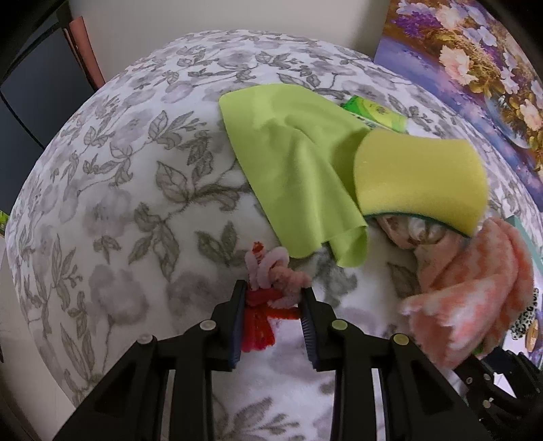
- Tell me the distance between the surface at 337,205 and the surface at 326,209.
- roughly 0.7 cm
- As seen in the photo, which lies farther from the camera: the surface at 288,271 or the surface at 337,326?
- the surface at 288,271
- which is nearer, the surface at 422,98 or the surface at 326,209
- the surface at 326,209
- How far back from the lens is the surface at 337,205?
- roughly 13.0 cm
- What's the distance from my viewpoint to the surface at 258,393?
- roughly 10.6 cm
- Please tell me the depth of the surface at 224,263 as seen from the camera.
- roughly 13.6 cm
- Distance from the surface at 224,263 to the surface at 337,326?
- roughly 8.6 cm
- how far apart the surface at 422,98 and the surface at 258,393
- roughly 43.9 cm
